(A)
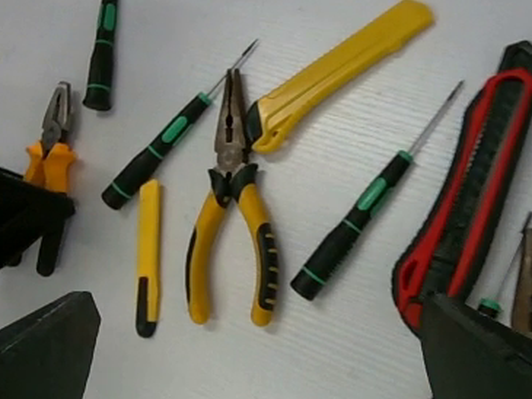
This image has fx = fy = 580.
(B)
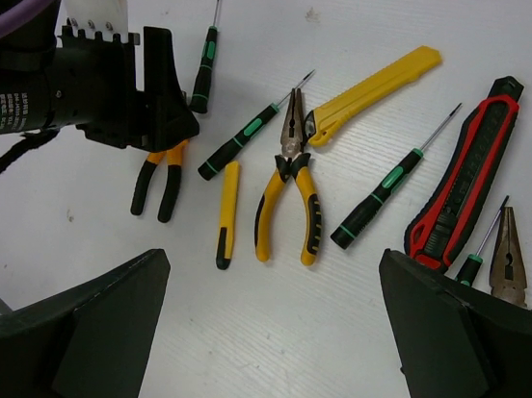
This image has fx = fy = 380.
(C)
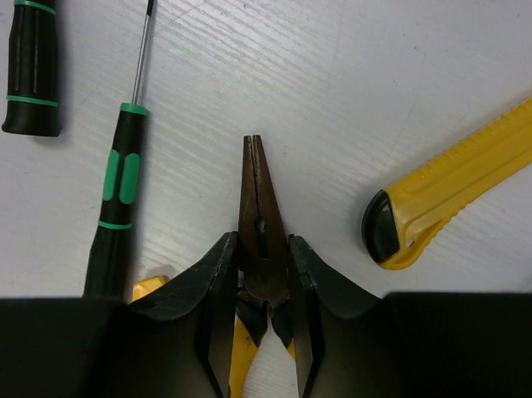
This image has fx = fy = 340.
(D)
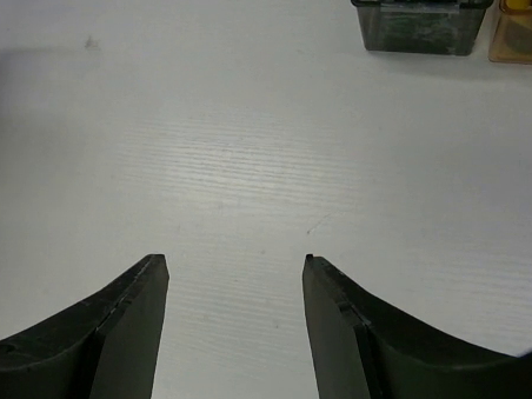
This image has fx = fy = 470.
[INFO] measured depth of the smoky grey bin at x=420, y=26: 0.303 m.
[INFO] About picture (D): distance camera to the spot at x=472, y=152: 0.314 m.
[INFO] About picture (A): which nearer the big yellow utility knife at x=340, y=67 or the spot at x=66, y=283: The big yellow utility knife at x=340, y=67.
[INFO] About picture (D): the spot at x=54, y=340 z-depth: 0.077 m.
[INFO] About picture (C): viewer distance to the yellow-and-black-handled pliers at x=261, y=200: 0.139 m.
